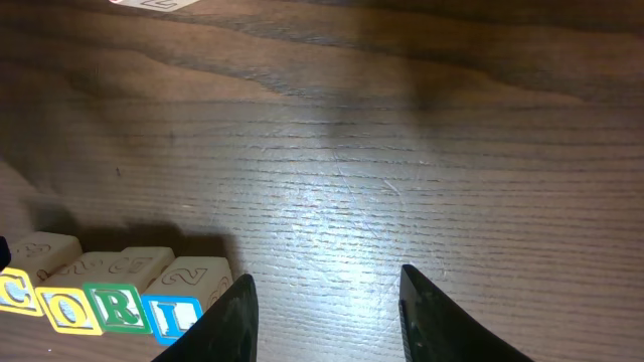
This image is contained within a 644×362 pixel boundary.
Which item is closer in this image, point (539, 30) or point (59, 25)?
point (539, 30)

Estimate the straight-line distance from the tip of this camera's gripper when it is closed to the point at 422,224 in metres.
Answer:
0.068

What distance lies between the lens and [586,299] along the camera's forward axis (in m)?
0.142

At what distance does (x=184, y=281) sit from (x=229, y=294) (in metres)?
0.087

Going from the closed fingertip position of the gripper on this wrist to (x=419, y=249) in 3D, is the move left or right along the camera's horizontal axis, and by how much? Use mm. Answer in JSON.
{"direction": "right", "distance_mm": 46}

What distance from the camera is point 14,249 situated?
17.0 centimetres

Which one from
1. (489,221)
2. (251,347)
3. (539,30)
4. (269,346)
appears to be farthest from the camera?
(269,346)

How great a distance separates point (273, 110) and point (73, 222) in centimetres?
13.6

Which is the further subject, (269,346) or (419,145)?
(269,346)

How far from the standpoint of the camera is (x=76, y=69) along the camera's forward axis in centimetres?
14.5

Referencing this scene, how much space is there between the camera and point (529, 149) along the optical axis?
0.405ft

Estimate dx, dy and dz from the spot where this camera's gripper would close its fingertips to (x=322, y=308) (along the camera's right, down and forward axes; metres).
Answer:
(0.002, 0.032, 0.075)

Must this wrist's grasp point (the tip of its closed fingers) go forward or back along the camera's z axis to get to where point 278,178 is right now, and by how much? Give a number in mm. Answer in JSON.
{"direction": "forward", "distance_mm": 52}

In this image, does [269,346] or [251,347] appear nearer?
[251,347]

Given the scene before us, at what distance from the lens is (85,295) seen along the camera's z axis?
6.09 inches

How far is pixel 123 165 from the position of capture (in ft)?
0.522

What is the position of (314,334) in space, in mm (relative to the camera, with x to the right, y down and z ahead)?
(-2, 85, 178)

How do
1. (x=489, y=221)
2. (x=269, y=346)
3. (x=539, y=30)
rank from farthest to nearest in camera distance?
(x=269, y=346), (x=489, y=221), (x=539, y=30)

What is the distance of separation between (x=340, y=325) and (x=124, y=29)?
17.2 centimetres

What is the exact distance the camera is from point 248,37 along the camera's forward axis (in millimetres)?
127

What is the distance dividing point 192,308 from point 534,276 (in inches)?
5.98

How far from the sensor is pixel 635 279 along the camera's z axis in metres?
0.135

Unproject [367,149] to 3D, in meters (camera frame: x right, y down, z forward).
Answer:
(0.020, -0.012, 0.135)

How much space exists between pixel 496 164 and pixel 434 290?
0.242ft

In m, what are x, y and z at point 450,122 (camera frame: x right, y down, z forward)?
(0.050, -0.022, 0.125)

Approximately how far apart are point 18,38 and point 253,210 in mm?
129

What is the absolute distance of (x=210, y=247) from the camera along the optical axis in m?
0.168
